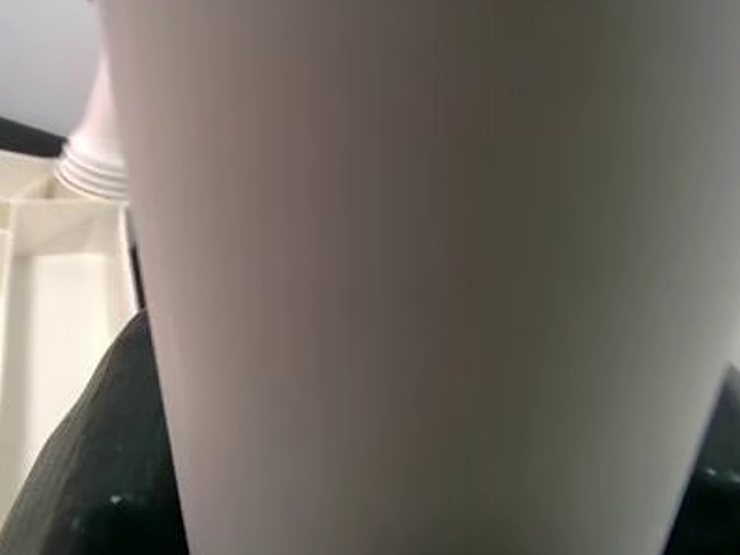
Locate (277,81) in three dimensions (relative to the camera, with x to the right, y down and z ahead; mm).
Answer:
(-6, -13, 47)

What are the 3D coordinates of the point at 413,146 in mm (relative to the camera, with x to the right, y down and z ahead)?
(3, -8, 48)

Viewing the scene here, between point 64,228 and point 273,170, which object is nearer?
point 273,170

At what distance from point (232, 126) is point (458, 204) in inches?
0.63

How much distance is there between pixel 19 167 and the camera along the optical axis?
385 mm

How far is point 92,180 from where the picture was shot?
388 millimetres

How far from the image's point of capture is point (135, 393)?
0.07 m

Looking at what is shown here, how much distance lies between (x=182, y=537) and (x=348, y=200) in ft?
0.10

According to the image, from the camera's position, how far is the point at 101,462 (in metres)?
0.06

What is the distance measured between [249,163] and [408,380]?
2.0 centimetres

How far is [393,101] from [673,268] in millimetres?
24

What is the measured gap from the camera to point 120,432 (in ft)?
0.21

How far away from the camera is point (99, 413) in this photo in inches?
2.57

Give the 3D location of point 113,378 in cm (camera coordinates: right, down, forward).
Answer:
(-2.4, 0.9, 7.0)

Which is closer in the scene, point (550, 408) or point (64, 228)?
point (550, 408)

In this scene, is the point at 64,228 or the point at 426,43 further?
the point at 64,228

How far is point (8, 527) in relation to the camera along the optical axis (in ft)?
0.20

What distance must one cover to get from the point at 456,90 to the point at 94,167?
37.4 centimetres

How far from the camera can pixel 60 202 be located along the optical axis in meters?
0.38

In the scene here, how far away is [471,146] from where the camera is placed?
4.8cm
